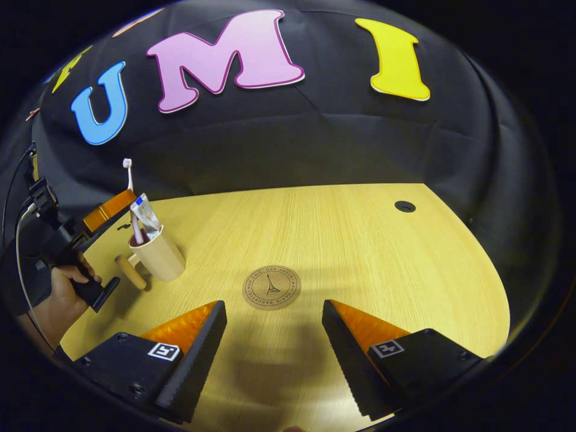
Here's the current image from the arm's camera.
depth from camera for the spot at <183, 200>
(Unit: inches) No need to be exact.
24 inches
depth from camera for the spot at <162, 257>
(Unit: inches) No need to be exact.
11 inches
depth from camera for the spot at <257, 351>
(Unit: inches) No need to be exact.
7 inches
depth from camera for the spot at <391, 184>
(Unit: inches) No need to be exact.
21 inches
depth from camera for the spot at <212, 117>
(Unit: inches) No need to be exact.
15 inches
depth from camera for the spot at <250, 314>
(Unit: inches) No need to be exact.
9 inches
